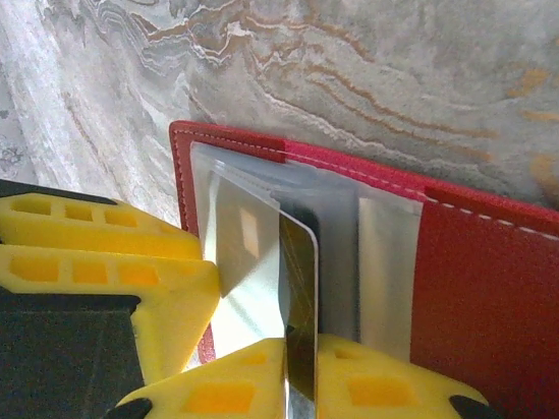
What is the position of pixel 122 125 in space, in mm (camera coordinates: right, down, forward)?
(-78, -42, 200)

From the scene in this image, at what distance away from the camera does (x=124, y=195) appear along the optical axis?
0.776 ft

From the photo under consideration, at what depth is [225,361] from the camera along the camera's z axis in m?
0.078

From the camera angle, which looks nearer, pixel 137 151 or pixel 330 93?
pixel 330 93

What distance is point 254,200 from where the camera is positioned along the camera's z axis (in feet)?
0.320

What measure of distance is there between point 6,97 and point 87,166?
1.142ft

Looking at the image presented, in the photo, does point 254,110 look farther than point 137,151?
No

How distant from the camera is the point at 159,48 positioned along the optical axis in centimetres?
14.1

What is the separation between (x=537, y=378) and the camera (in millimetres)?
59

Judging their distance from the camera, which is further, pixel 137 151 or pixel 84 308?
pixel 137 151

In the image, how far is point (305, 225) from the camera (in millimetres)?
81

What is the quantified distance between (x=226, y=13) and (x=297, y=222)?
61 mm

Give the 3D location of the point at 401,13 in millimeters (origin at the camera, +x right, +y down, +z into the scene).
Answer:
(20, -33, 65)

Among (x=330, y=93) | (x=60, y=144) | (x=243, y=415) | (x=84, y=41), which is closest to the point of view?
(x=243, y=415)

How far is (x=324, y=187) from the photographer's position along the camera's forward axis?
8.2cm

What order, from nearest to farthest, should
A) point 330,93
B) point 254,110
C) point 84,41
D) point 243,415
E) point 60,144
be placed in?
point 243,415 < point 330,93 < point 254,110 < point 84,41 < point 60,144

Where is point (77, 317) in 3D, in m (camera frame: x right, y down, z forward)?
(-0.043, 0.023, 0.086)

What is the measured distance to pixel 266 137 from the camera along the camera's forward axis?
0.102 m

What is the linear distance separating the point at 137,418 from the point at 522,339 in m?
0.059

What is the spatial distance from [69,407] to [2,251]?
40 millimetres

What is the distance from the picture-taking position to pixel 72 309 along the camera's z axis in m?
0.086

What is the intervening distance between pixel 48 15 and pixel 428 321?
0.286 metres

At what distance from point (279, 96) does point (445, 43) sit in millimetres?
44
